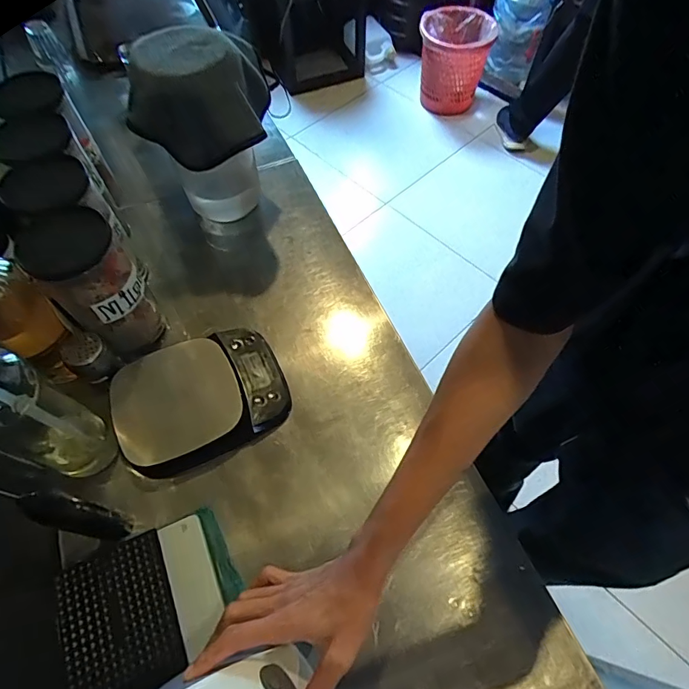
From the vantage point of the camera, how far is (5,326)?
473 millimetres

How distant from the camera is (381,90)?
2.183m

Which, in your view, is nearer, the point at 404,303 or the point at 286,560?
the point at 286,560

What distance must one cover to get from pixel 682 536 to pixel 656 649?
86.9cm

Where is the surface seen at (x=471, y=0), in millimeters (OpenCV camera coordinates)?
(594, -1613, 2028)

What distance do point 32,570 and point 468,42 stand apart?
7.627ft

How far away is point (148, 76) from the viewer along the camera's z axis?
0.495m

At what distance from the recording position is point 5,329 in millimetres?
474

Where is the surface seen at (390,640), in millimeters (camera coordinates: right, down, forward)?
(45, 294, 430)

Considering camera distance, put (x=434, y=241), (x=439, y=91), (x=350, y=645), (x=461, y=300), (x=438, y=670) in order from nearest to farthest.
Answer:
(x=350, y=645) < (x=438, y=670) < (x=461, y=300) < (x=434, y=241) < (x=439, y=91)

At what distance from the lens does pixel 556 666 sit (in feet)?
1.370

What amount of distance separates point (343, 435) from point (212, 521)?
0.176 m

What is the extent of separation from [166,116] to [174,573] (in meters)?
0.508

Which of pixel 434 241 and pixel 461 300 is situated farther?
pixel 434 241

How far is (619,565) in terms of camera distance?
53.0 centimetres

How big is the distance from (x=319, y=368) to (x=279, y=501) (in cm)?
17.5

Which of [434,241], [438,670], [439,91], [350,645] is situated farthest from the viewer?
[439,91]

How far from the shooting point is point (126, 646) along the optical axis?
15.95 inches

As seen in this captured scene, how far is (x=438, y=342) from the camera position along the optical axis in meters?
1.479

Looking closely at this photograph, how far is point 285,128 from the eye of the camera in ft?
6.802

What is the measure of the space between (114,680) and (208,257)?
0.532 metres

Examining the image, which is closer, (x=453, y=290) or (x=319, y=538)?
(x=319, y=538)

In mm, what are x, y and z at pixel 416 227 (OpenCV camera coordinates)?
(299, -484, 1787)
